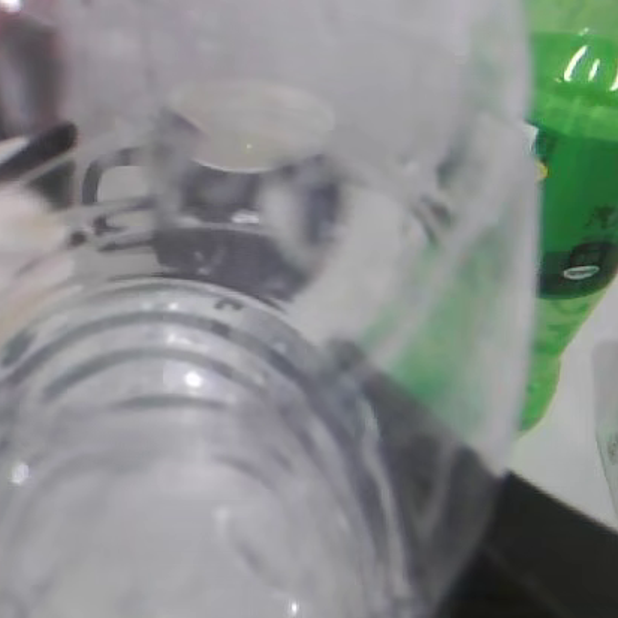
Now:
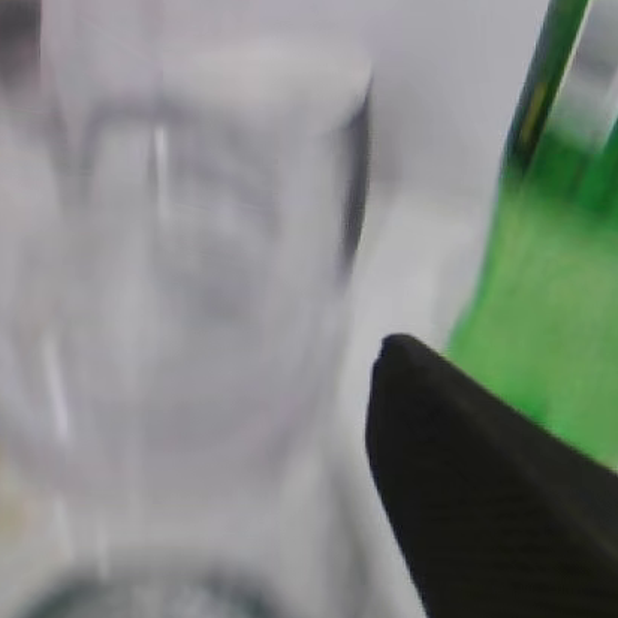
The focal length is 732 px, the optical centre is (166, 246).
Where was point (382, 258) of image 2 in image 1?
[356, 245]
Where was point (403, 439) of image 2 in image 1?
on the gripper
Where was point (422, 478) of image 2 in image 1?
on the gripper
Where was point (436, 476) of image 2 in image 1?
on the gripper
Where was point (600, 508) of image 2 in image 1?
on the gripper
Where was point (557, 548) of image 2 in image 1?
on the gripper
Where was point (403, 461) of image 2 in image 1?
on the gripper
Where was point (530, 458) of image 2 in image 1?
on the gripper
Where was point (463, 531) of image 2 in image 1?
on the gripper
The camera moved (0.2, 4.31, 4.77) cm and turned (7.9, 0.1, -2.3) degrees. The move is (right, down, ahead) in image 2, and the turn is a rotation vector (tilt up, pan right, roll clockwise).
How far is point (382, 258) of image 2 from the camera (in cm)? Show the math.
In image 1: (356, 245)
Lens distortion: small
Corrected for the turn = (356, 245) rotated by (-7.9, -0.1, 2.3) degrees = (354, 354)
Shift in y = 354 - 258 = 96 px
Pixels from centre = 354 - 246 = 108 px
Depth = (focal length * move down - pixels from centre * move ahead) / shift = (732 * 4.31 - 108 * 4.77) / 96 = (3154.92 - 515.16) / 96 = 2639.76 / 96 = 27.5 cm
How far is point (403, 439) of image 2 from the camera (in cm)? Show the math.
In image 1: it moves with the camera, so can't triangulate
Depth by eye ~ 10.7 cm
